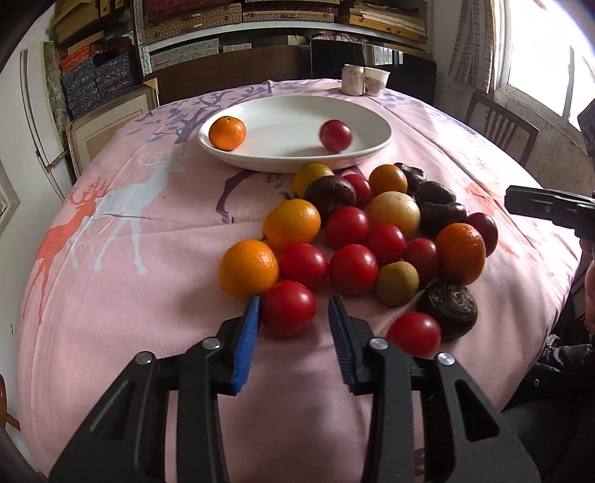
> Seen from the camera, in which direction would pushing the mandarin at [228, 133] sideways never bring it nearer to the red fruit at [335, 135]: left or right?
Left.
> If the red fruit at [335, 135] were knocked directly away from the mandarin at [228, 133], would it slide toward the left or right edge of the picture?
Right.
